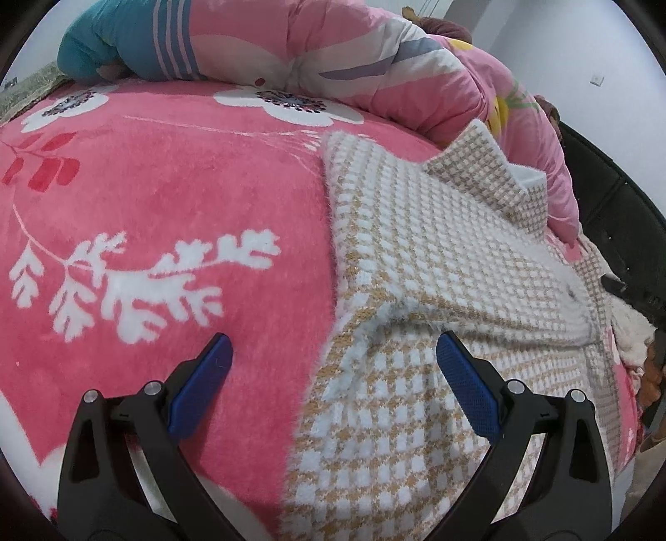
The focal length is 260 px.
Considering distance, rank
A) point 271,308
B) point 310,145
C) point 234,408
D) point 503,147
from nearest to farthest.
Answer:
1. point 234,408
2. point 271,308
3. point 310,145
4. point 503,147

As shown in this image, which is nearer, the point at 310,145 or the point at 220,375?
the point at 220,375

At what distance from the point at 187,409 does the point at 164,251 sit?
0.259ft

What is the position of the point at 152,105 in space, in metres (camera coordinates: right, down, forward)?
(-0.238, -0.213, 0.223)

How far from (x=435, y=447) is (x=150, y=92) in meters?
0.519

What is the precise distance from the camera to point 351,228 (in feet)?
0.462

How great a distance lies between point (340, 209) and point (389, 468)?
140 mm

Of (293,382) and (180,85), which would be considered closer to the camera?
(293,382)

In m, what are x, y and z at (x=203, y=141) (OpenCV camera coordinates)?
(-0.115, -0.111, 0.185)

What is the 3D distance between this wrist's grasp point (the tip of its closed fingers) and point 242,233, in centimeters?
7.2

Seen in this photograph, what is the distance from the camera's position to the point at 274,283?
11.9cm

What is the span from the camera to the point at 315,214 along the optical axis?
163 mm

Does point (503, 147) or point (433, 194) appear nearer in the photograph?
point (433, 194)

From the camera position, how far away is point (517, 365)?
0.439 ft

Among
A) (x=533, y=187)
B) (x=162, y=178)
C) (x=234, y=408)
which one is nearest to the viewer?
(x=234, y=408)

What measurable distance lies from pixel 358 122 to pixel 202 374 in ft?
1.334

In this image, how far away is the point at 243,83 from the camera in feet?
1.137

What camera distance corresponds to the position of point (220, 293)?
0.105 metres

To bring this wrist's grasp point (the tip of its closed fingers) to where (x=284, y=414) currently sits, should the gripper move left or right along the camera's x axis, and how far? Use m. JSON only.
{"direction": "left", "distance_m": 0.018}

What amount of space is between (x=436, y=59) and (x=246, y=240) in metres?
0.470

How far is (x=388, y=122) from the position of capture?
1.390ft

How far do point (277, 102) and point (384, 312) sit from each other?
14.40 inches

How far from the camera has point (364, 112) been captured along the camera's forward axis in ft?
1.353

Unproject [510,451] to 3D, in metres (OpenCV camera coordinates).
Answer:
(0.044, 0.046, 0.039)

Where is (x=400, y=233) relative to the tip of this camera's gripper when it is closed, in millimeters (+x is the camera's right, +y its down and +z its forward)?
(41, -55, 23)

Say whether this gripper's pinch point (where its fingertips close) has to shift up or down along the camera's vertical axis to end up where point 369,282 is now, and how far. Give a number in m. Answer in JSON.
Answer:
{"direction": "up", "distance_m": 0.028}

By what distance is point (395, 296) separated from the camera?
0.117 metres
